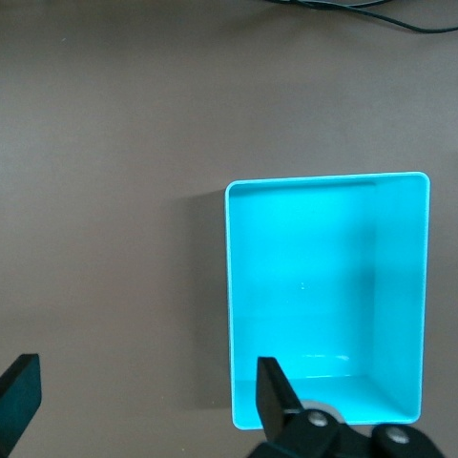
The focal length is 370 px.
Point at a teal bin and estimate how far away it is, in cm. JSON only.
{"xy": [327, 252], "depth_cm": 54.2}
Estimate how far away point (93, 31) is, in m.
0.516
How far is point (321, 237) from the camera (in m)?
0.540
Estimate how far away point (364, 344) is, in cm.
55.5
